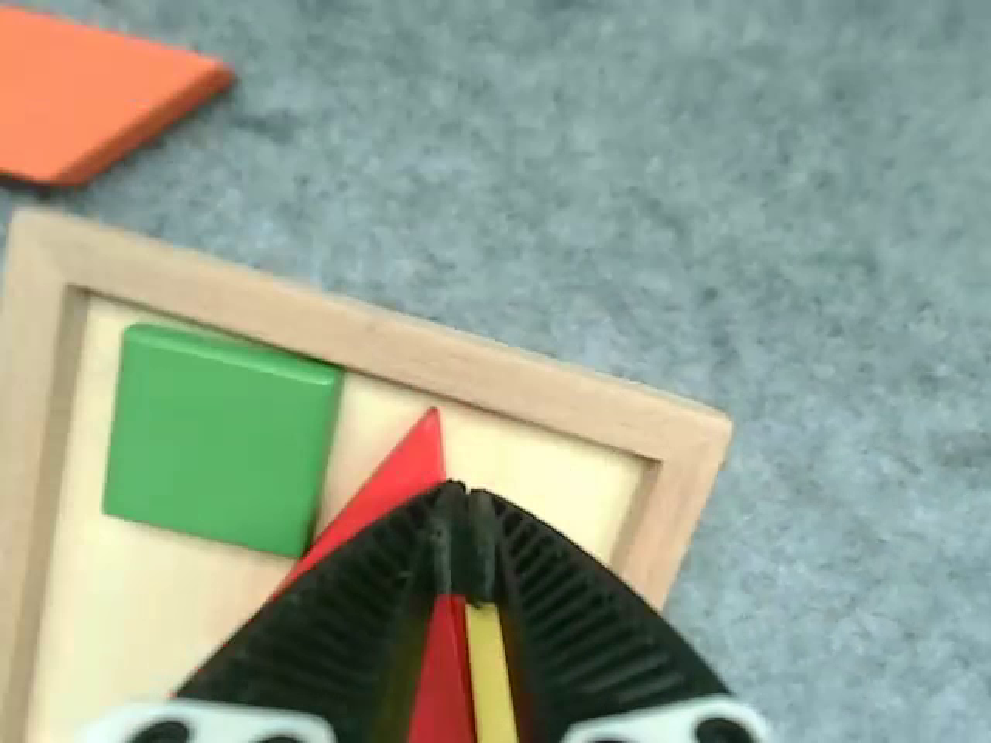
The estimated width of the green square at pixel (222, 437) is 3 cm.
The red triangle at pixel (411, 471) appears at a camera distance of 12 cm.
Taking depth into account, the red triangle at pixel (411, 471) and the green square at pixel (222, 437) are 3 cm apart.
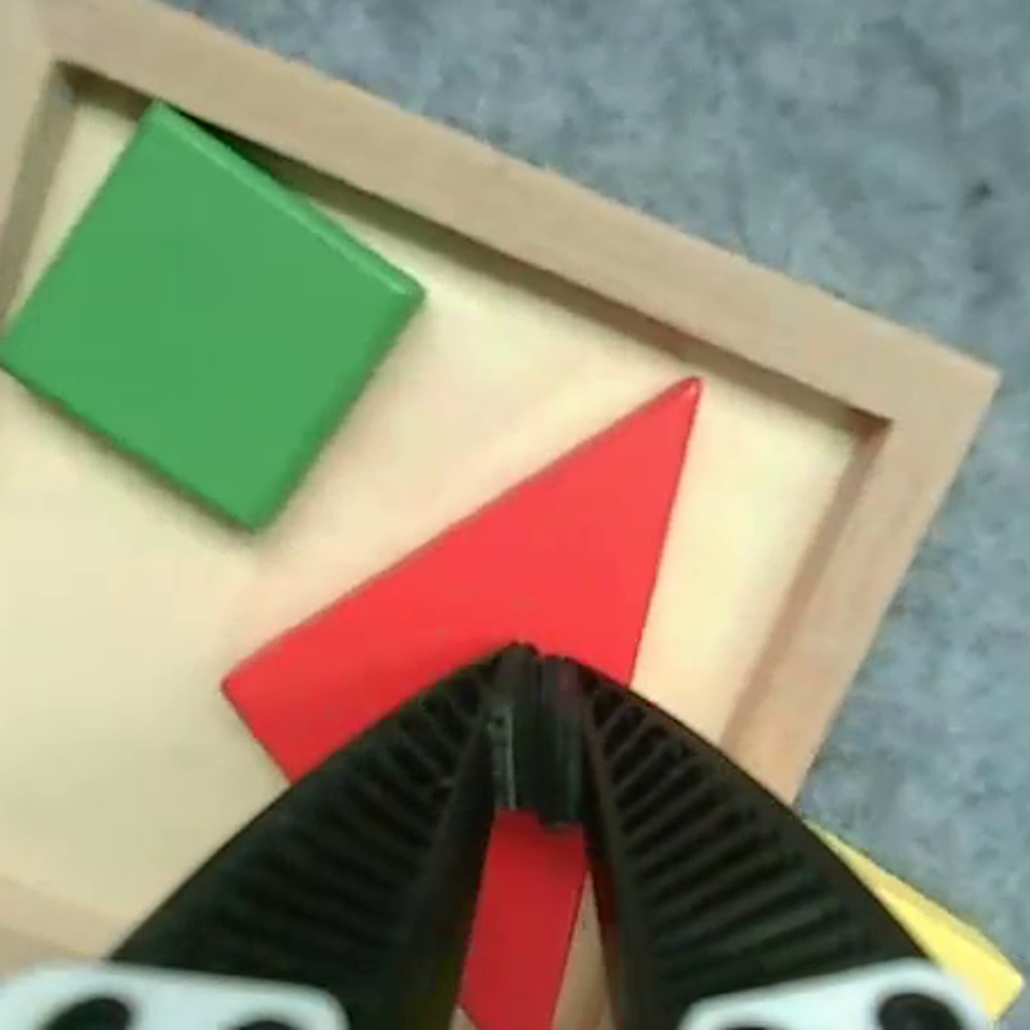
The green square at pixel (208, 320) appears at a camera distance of 12 cm.
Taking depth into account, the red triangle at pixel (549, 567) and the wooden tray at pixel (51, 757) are 7 cm apart.
